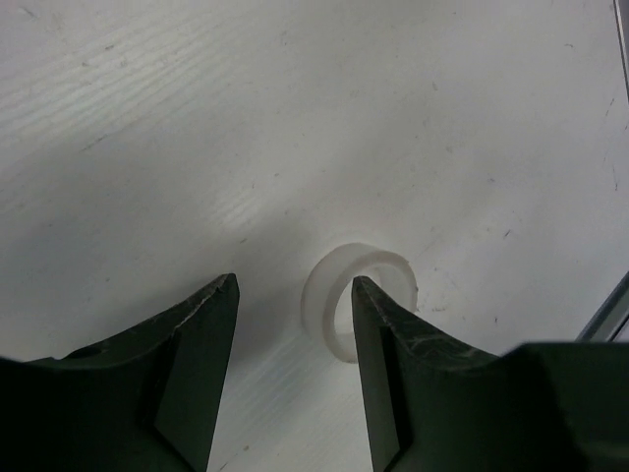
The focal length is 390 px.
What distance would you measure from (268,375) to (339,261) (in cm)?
5.9

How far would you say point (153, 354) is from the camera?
7.3cm

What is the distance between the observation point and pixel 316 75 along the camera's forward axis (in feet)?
0.511

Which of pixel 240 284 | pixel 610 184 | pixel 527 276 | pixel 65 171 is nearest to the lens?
pixel 65 171

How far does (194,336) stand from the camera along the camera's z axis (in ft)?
0.310

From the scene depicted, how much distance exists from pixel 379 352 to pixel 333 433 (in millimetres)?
128

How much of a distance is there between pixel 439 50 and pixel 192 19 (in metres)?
0.116

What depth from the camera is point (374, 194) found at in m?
0.179

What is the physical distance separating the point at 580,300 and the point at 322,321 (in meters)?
0.229

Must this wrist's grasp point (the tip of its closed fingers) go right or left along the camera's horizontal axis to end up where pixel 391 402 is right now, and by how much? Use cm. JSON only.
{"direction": "right", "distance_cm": 2.2}

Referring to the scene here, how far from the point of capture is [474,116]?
20.1cm

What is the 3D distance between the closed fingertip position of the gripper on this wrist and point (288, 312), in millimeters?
24

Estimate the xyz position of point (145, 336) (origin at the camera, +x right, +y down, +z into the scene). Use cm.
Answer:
(-3.6, 2.2, 8.5)

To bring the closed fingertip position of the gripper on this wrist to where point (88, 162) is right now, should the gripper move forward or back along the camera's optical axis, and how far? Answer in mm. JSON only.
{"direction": "back", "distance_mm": 26}

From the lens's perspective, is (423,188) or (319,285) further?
(423,188)

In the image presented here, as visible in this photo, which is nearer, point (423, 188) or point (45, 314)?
point (45, 314)

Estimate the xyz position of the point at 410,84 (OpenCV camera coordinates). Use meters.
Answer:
(0.048, -0.072, 0.178)

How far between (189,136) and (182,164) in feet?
0.034

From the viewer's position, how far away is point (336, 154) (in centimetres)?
16.6

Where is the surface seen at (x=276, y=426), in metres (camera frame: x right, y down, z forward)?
(-0.014, 0.085, 0.176)

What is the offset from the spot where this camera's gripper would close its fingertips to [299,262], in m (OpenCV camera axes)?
(0.002, -0.007, 0.017)

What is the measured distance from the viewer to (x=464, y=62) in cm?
19.2

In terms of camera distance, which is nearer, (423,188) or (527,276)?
(423,188)

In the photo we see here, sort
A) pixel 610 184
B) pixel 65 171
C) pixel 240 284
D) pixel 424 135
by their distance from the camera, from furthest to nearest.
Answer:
pixel 610 184
pixel 424 135
pixel 240 284
pixel 65 171

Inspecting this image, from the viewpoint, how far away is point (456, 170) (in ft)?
0.662

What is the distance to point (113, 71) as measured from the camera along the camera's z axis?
4.83 inches
